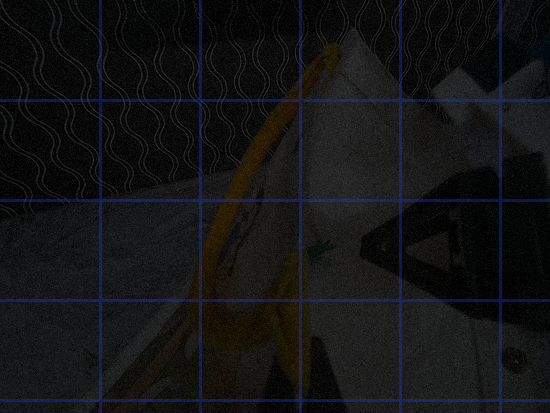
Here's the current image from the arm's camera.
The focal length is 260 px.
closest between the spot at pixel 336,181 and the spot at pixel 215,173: the spot at pixel 336,181
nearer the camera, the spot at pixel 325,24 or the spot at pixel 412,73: the spot at pixel 325,24
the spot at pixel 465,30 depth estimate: 51.2 cm
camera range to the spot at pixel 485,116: 14.4 cm
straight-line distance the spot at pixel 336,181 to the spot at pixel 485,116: 14.0 cm
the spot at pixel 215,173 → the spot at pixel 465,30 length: 62.2 cm
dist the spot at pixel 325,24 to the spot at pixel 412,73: 23.4 cm
